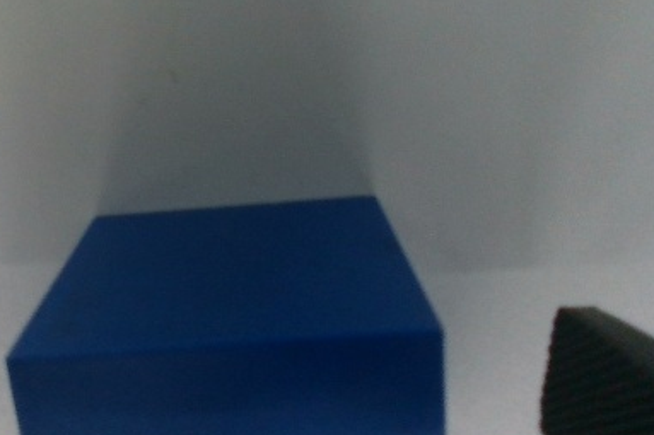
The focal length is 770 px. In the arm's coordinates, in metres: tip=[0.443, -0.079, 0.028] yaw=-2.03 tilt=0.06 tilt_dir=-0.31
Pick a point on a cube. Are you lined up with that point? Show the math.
Cube: pixel (229, 348)
Where the gripper would land: (245, 392)
Gap right in the picture ~ -0.002 m
Gap up in the picture ~ 0.011 m
Picture right, in the arm's axes = (cos(yaw), sin(yaw)) = (cos(-2.03), sin(-2.03)) = (-0.443, -0.896)
Picture up, in the arm's axes = (-sin(yaw), cos(yaw)) = (0.896, -0.443)
Move = gap right * picture right + gap up * picture up = -0.002 * (-0.443, -0.896) + 0.011 * (0.896, -0.443) = (0.011, -0.003) m
New position = tip + move = (0.443, -0.079) + (0.011, -0.003) = (0.454, -0.082) m
Distance to move = sqrt(0.011**2 + (-0.003)**2) = 0.011 m
Lined up (within 0.02 m)? 0.011 < 0.02, so yes
